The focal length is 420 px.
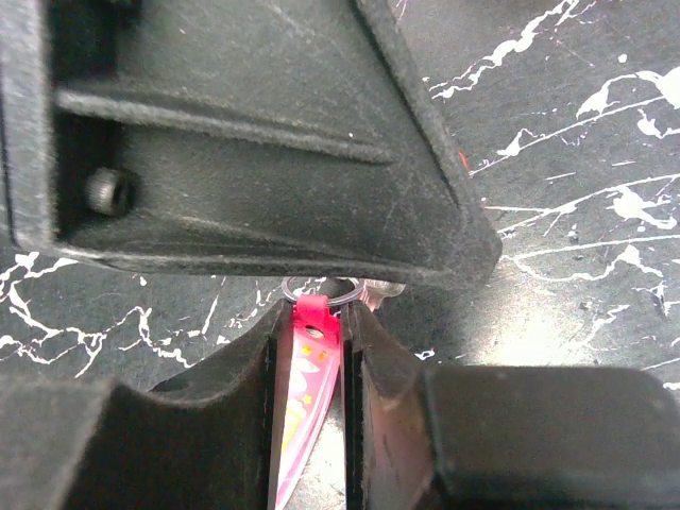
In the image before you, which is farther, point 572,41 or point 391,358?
point 572,41

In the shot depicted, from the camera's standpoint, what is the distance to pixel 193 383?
73 millimetres

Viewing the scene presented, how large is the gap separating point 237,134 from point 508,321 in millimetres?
130

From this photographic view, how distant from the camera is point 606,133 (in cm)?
15.5

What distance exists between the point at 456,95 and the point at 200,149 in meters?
0.134

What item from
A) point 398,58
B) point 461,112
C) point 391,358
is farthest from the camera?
point 461,112

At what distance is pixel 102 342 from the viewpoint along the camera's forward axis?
0.206 metres

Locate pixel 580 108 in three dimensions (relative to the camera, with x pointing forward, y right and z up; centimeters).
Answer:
(15.8, 9.1, 5.7)

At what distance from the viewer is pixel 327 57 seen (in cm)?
6.3

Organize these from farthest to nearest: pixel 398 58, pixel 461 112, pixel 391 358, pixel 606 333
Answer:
pixel 461 112, pixel 606 333, pixel 391 358, pixel 398 58

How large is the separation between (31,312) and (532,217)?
9.84 inches

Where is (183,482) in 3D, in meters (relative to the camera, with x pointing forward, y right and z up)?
(0.045, -0.017, -0.024)

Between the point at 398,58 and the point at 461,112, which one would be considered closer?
the point at 398,58

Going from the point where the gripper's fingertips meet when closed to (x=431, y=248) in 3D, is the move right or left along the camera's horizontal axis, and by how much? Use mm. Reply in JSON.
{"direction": "right", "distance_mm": 26}

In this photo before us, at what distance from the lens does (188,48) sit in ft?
0.199

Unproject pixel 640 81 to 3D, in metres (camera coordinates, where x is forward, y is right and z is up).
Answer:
(0.153, 0.111, 0.066)

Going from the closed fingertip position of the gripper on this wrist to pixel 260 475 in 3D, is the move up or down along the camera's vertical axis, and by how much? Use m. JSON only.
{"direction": "down", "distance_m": 0.022}

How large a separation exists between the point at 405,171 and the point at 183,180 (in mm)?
38

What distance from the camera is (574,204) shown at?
15.5cm

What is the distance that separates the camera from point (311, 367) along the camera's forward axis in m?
0.152

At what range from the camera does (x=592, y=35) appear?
0.160 m

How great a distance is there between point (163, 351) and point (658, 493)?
199mm

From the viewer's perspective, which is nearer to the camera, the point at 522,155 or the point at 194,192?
the point at 194,192

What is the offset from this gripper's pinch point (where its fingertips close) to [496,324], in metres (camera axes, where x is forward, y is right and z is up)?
(0.008, 0.067, -0.008)

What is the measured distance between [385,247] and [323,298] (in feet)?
0.202

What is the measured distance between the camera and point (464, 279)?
85 mm

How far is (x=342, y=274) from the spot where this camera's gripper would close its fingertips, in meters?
0.071
